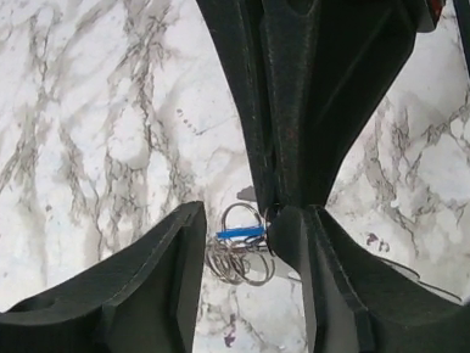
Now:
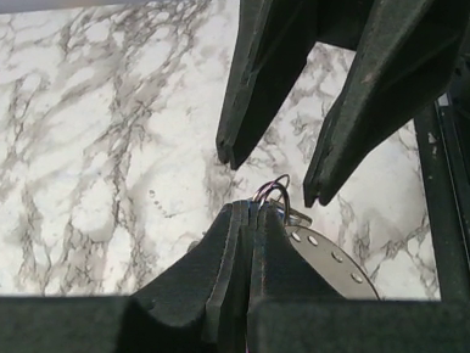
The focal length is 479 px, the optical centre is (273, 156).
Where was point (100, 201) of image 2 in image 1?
[132, 128]
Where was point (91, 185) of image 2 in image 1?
[121, 113]
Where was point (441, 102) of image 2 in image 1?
out of view
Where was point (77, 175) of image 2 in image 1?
[106, 106]
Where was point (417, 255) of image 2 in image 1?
[461, 136]
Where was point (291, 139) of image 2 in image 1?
hidden
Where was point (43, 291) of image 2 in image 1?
[96, 223]
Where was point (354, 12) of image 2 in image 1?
moved
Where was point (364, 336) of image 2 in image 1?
on the gripper
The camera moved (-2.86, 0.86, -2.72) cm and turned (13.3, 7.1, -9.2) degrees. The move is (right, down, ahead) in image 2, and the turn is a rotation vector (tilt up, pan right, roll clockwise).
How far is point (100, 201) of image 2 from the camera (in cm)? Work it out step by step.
Match in image 1: (132, 128)
Lens distortion: small
Corrected for the turn = (132, 128) rotated by (-13.3, -7.1, 9.2) degrees = (61, 212)
Shift in x = 61 - 100 = -39 px
Pixels from centre = 61 - 273 = -212 px
Depth = (focal length × move right - pixels from centre × move ahead) / shift = (479 × (-2.86) - (-212) × (-2.72)) / (-39) = (-1369.94 - 576.64) / (-39) = -1946.58 / (-39) = 49.9 cm
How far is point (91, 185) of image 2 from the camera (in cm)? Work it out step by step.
Match in image 1: (121, 113)
Lens distortion: small
Corrected for the turn = (121, 113) rotated by (-13.3, -7.1, 9.2) degrees = (53, 195)
Shift in x = 53 - 91 = -38 px
Pixels from centre = 53 - 273 = -220 px
Depth = (focal length × move right - pixels from centre × move ahead) / shift = (479 × (-2.86) - (-220) × (-2.72)) / (-38) = (-1369.94 - 598.4) / (-38) = -1968.34 / (-38) = 51.8 cm
